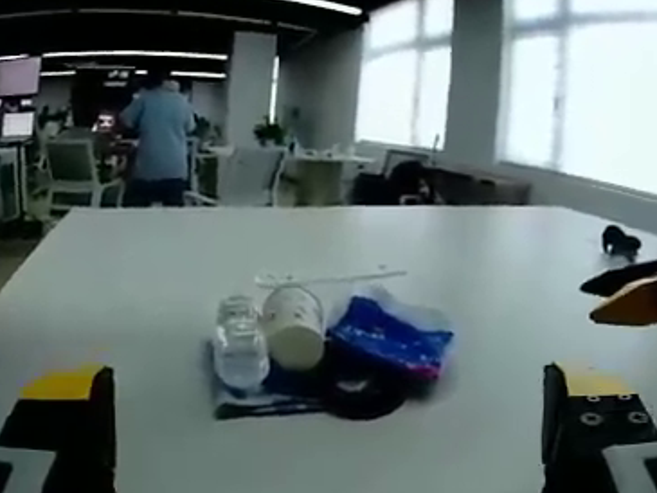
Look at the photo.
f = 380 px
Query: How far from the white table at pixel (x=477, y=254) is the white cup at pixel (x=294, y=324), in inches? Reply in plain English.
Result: Straight-line distance, the white cup at pixel (x=294, y=324) to the white table at pixel (x=477, y=254): 27 inches.
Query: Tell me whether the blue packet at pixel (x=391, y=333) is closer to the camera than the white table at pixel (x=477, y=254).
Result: yes
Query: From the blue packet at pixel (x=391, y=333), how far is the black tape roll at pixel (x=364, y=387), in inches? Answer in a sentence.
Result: The vector from the blue packet at pixel (x=391, y=333) to the black tape roll at pixel (x=364, y=387) has a length of 3 inches.
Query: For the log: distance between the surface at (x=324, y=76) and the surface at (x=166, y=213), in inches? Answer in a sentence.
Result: The vector from the surface at (x=324, y=76) to the surface at (x=166, y=213) has a length of 198 inches.
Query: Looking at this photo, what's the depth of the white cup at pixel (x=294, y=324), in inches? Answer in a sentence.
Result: In camera coordinates, the white cup at pixel (x=294, y=324) has a depth of 14 inches.
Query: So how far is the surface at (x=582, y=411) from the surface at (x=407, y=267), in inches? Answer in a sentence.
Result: distance from the surface at (x=582, y=411) to the surface at (x=407, y=267) is roughly 28 inches
